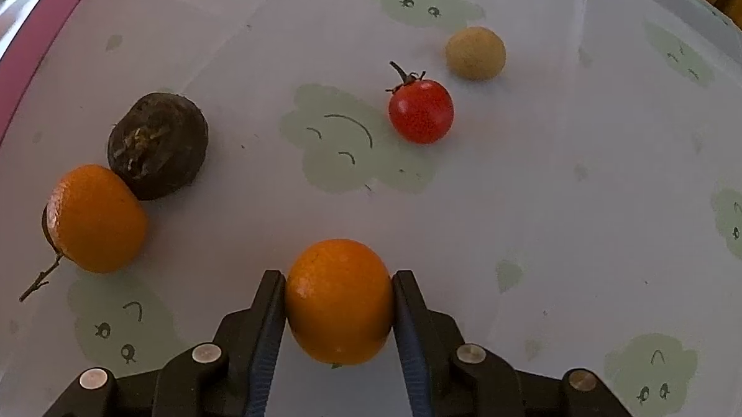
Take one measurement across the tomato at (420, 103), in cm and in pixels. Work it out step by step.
Actual size ~ 2.5 cm
Edge pixels: (389, 102), (453, 105)
Size in the image = sqrt((453 - 389)**2 + (105 - 102)**2) = 64 px
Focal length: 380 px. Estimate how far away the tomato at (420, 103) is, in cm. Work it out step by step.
Depth = focal length * actual size / size in the image = 380 * 2.5 / 64 = 14.8 cm
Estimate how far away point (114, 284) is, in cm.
13.4
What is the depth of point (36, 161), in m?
0.157
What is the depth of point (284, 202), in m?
0.147
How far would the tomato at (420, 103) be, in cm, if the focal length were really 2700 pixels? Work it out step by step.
Depth = focal length * actual size / size in the image = 2700 * 2.5 / 64 = 105.5 cm
